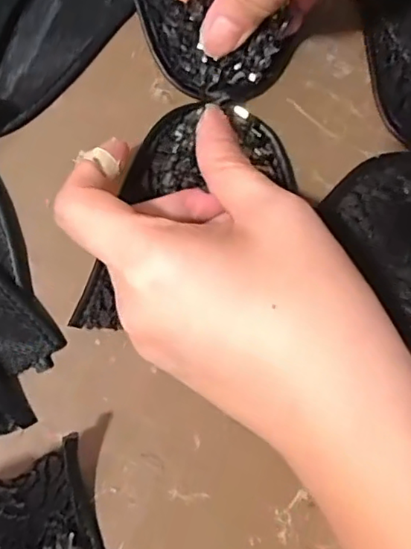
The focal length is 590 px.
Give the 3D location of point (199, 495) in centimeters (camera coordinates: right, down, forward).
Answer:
(-0.5, 8.9, 25.4)

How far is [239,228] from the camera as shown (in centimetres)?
20.3

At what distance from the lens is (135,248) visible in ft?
0.627

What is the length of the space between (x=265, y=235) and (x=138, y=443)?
0.110m

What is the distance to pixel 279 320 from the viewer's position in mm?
187

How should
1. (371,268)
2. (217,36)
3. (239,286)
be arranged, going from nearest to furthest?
(239,286) < (217,36) < (371,268)

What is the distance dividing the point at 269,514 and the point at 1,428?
115 mm

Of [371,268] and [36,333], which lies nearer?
[36,333]

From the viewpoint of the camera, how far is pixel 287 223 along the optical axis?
0.668 feet

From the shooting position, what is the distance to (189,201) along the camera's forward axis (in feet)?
0.790

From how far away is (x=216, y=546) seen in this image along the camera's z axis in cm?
25.4

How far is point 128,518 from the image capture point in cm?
24.9

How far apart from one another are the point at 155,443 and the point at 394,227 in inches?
5.50

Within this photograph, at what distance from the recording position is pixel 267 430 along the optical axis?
0.676 feet

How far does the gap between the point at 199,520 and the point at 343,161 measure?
0.166m

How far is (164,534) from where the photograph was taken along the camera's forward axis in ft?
0.822

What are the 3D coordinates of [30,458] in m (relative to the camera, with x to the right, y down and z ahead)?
(-0.073, 0.075, 0.244)

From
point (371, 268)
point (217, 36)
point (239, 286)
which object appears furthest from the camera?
point (371, 268)

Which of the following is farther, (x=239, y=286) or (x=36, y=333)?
(x=36, y=333)

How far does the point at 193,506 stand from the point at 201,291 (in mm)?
110

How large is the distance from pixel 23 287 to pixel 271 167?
4.73 inches

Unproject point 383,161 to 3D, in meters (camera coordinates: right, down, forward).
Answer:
(0.079, -0.053, 0.277)
